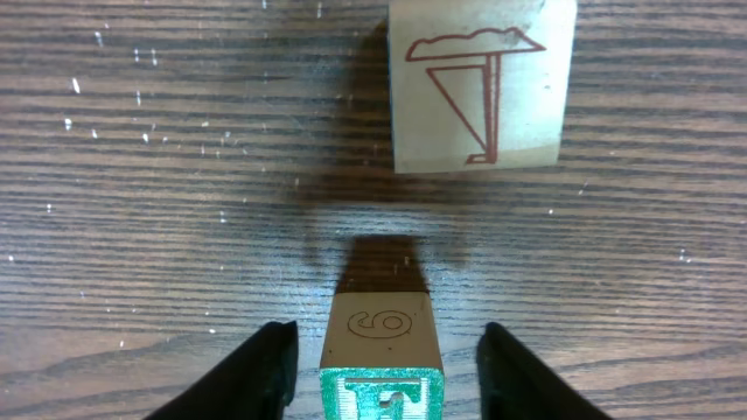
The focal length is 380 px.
How would you describe where the red drawing at (491, 42) is, relative to the fingers, on all three gripper axes (mm)? For the tool tip to get to the red drawing at (491, 42), move it 20 mm right, 70 mm up and 3 mm back.
